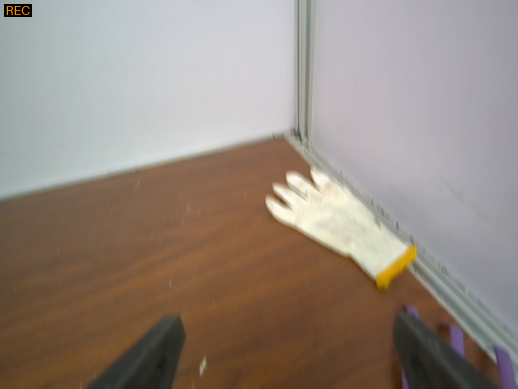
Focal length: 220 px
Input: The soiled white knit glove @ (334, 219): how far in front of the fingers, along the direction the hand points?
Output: 205 mm
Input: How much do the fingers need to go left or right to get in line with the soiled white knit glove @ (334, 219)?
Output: right by 80 mm
